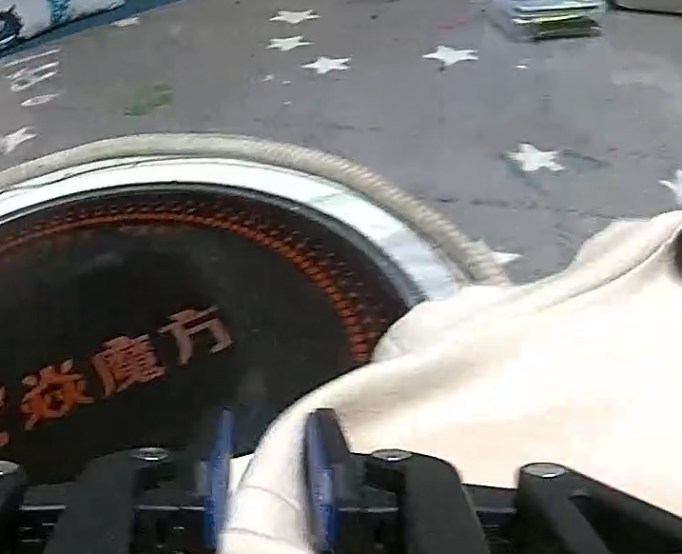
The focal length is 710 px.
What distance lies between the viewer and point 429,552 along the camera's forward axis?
0.260 ft

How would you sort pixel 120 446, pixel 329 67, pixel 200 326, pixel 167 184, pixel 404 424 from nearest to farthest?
pixel 404 424 → pixel 120 446 → pixel 200 326 → pixel 167 184 → pixel 329 67

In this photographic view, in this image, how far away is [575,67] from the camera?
37.6 centimetres

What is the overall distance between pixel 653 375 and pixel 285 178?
17.8 centimetres

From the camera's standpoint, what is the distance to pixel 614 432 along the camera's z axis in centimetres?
17.8

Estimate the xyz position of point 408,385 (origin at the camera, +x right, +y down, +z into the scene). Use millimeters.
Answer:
(18, 28, 183)

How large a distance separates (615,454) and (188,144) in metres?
0.243

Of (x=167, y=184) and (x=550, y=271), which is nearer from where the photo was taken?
(x=550, y=271)

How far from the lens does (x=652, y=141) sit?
310 millimetres

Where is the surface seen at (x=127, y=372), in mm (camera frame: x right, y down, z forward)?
(-69, 32, 223)

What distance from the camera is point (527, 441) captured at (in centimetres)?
17.6

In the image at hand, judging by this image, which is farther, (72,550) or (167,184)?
(167,184)

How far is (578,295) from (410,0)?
0.336 m

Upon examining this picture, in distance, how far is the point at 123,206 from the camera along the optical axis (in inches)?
11.74

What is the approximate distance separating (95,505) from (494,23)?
422mm

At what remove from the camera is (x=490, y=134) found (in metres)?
0.322

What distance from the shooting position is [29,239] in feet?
0.928

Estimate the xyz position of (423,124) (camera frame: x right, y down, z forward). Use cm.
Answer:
(4.0, -7.2, 33.1)

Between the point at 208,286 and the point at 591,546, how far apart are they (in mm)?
196

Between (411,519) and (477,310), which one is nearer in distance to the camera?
(411,519)

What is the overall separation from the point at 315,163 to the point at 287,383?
0.413ft

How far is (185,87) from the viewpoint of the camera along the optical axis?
0.385 m

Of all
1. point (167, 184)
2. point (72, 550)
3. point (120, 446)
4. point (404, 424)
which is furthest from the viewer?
point (167, 184)
